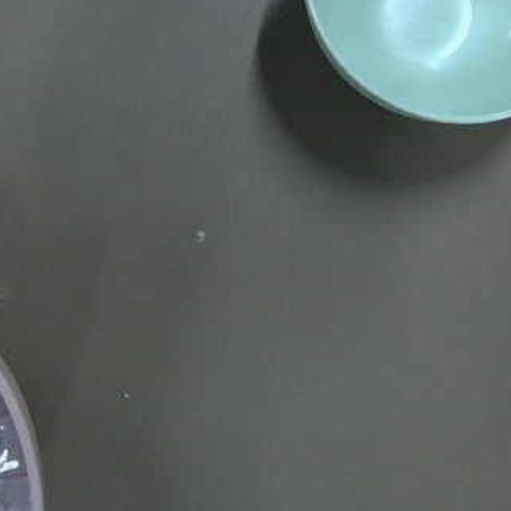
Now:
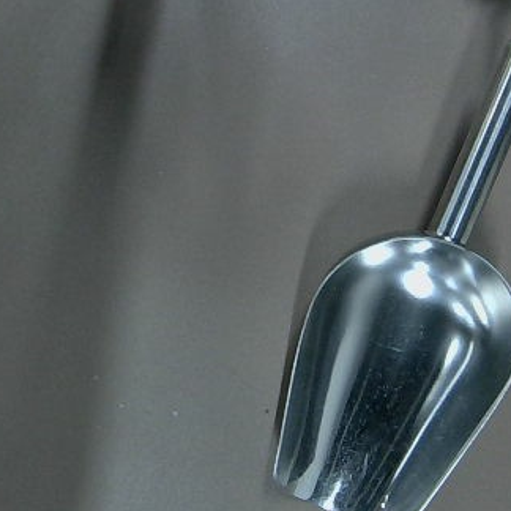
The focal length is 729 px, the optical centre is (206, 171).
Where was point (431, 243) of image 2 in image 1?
out of view
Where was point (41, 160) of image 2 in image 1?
out of view
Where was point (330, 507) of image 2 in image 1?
out of view
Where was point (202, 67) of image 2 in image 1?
out of view
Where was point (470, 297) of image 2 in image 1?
out of view
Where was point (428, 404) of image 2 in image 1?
out of view
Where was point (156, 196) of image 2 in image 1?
out of view
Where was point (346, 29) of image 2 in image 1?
out of view
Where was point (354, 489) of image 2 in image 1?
out of view
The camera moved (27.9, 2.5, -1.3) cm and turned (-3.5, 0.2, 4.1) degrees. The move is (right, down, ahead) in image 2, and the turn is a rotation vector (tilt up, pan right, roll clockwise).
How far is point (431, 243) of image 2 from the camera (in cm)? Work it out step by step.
In image 1: out of view, so can't triangulate
Depth by eye ≈ 32.6 cm
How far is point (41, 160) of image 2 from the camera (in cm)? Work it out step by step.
In image 1: out of view, so can't triangulate
Depth by eye ≈ 36.8 cm
